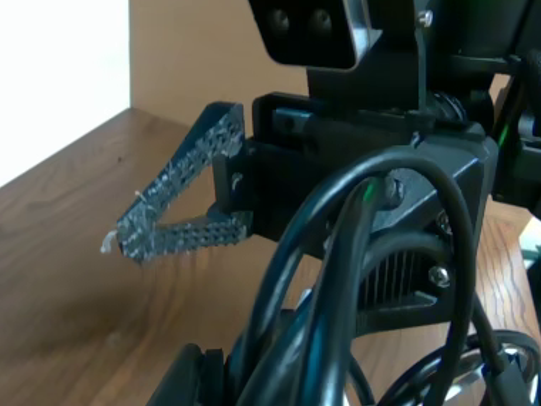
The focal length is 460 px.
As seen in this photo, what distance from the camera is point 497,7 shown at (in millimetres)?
207

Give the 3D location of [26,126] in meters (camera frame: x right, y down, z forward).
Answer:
(-0.384, -0.121, 0.696)

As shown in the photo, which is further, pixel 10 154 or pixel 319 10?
pixel 10 154

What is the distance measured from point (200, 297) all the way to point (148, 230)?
1.404 feet

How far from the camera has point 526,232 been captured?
0.902 m

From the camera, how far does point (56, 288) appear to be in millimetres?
544

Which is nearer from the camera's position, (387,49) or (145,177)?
(387,49)

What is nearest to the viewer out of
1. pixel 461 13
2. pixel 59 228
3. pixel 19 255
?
pixel 461 13

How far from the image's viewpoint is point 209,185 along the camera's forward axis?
0.757 metres

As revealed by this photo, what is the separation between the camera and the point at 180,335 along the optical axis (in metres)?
0.527

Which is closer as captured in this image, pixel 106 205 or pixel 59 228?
pixel 59 228

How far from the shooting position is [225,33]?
845 millimetres

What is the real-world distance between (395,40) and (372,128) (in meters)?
0.033

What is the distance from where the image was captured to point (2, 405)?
416 mm

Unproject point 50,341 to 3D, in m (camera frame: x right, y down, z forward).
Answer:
(-0.241, 0.151, 0.484)

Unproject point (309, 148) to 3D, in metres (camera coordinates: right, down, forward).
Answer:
(0.016, -0.023, 0.200)

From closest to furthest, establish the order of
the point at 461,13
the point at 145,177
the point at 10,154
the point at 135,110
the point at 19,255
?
the point at 461,13 < the point at 19,255 < the point at 10,154 < the point at 145,177 < the point at 135,110

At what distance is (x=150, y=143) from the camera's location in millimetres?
881

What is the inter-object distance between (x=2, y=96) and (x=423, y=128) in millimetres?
645

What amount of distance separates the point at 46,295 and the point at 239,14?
57.1 cm

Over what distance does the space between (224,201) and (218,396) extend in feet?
0.443

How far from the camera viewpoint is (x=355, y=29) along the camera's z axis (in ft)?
0.521

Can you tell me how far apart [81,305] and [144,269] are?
95 millimetres
